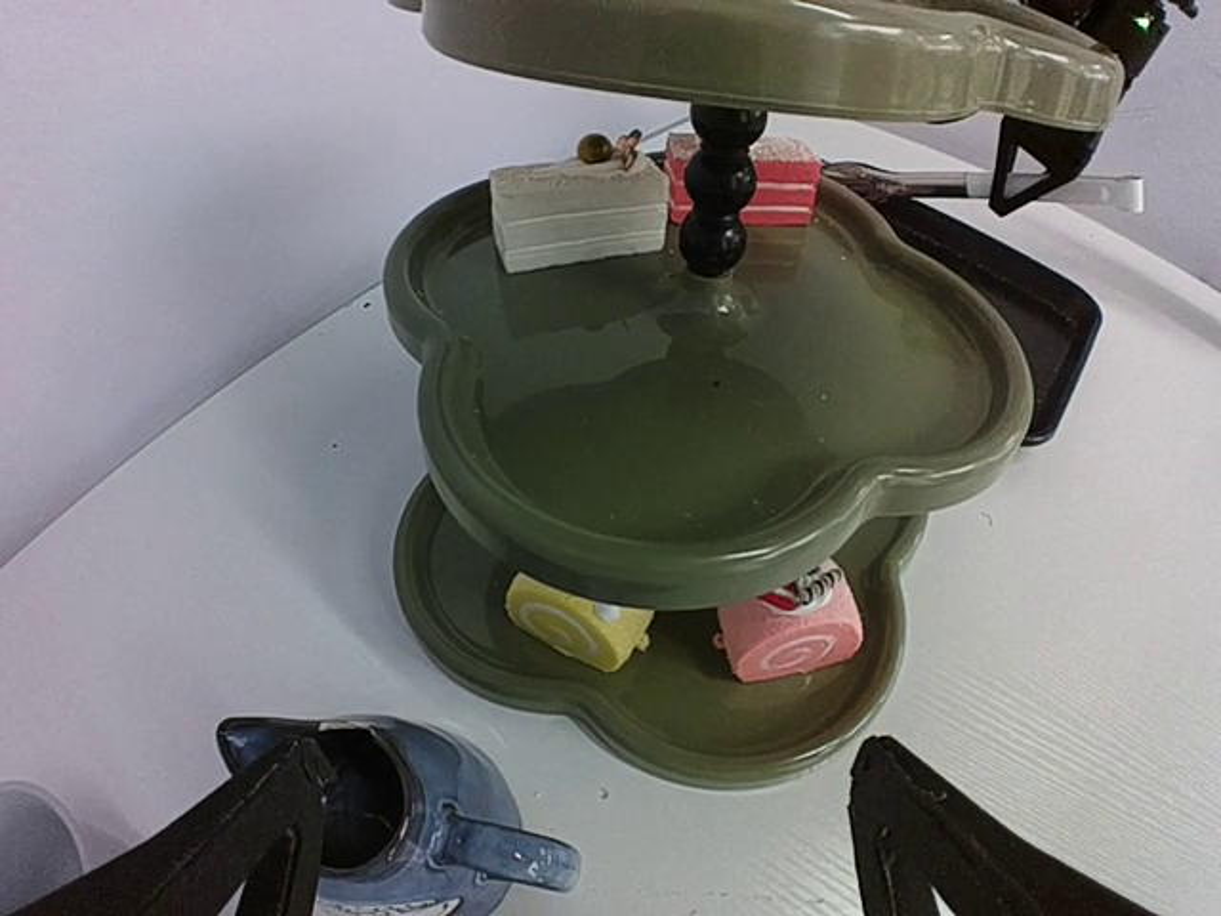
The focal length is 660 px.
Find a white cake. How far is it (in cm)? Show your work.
Position in the image: (575, 210)
Edges: (492, 221), (665, 206)
Size in pixels = √((665 - 492)² + (221 - 206)²) = 174 px
Physical size ≈ 6.8 cm
Depth = focal length · physical size / size in pixels = 660 · 6.8 / 174 = 25.8 cm
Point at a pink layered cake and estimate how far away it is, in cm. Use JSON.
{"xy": [804, 628], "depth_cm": 23.8}
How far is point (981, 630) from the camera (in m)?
0.275
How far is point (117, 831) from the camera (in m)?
0.219
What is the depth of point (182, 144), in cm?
32.6
